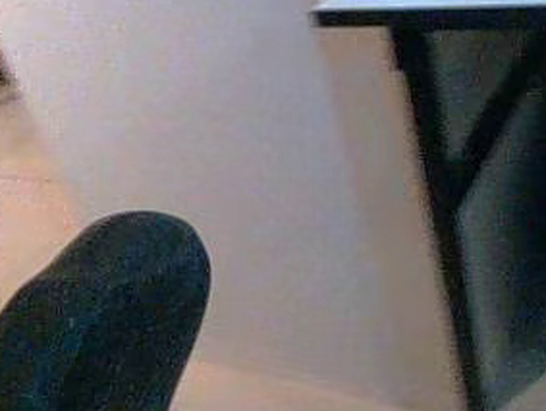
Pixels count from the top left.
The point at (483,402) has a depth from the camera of 0.829 metres.
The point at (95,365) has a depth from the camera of 0.075 metres.
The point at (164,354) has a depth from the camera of 0.092 metres.
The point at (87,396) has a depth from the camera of 0.072 metres.
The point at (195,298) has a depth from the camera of 0.102 metres.
